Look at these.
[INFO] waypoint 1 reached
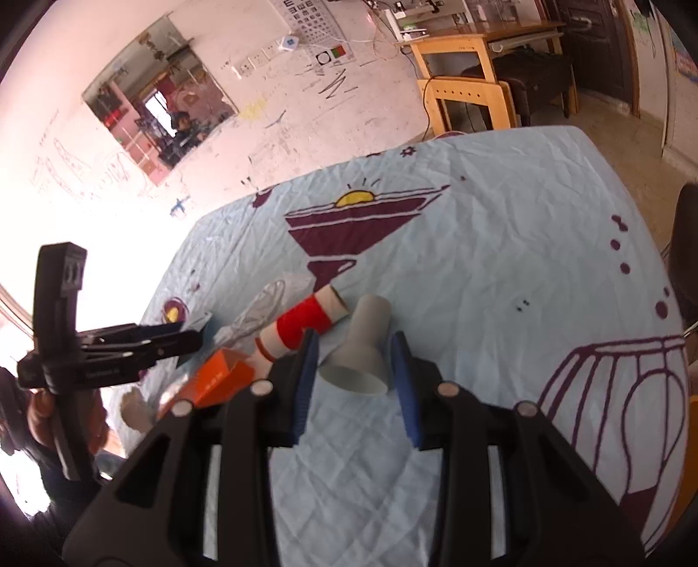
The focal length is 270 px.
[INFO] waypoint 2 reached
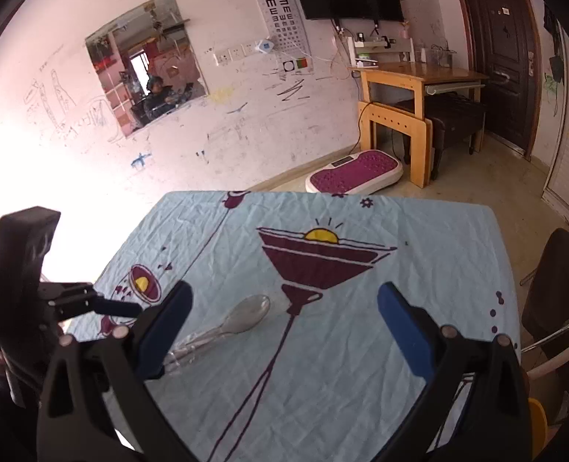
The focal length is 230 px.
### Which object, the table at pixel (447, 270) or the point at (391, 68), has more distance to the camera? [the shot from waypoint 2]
the point at (391, 68)

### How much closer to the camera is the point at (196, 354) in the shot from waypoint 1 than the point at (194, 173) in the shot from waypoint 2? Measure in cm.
119.1 centimeters

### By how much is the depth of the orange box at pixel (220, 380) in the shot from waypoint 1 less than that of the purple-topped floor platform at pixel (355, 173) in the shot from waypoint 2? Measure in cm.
124.6 centimeters

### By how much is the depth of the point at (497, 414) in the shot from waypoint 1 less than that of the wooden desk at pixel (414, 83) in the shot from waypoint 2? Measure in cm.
86.5 centimeters

